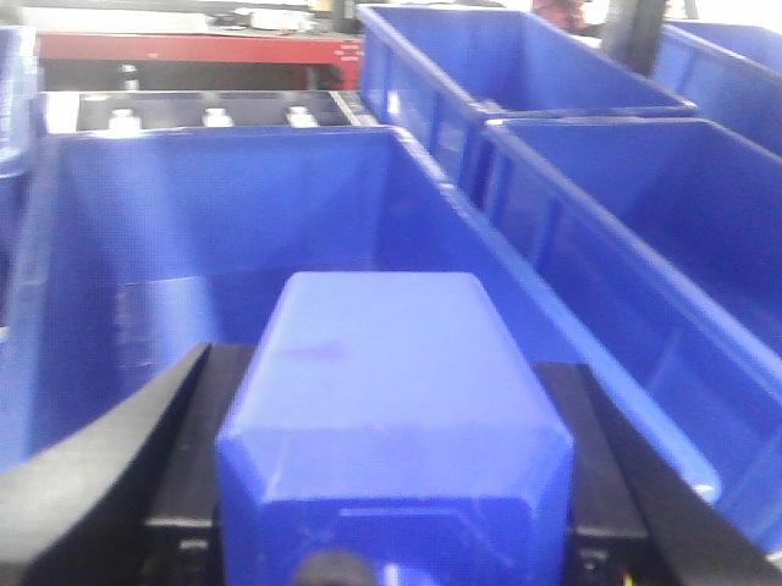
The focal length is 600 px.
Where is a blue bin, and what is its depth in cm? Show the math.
Location: (395, 436)
Edges: (221, 429), (565, 429)
Size in pixels = 565 - 221 = 344 px
Real size ≈ 4.2 cm
Distance from the camera = focal length × real size / size in pixels = 600 × 4.2 / 344 = 7.3 cm
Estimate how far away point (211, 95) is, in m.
1.10
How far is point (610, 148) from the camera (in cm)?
77.2
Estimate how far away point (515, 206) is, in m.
0.68
